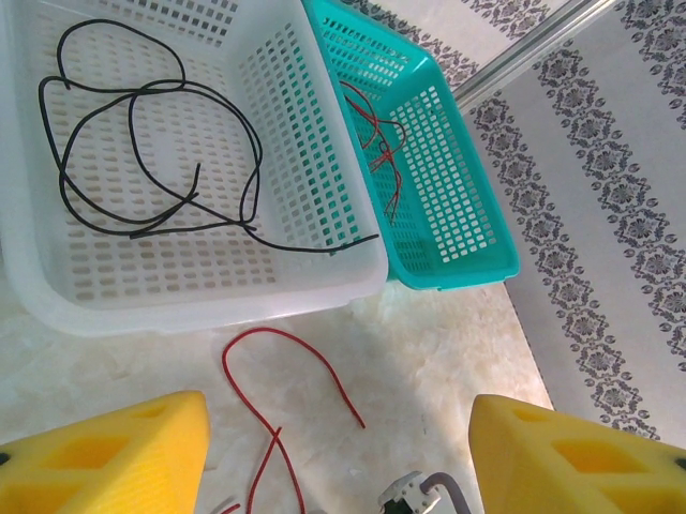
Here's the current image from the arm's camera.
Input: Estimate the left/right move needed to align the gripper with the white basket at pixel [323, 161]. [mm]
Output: 15 mm left
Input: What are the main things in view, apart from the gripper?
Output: Two baskets, black and red wires, a connector, patterned cloth
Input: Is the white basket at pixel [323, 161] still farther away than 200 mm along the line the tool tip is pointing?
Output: yes
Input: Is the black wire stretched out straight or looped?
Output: The black wire is loosely looped.
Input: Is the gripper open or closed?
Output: Open
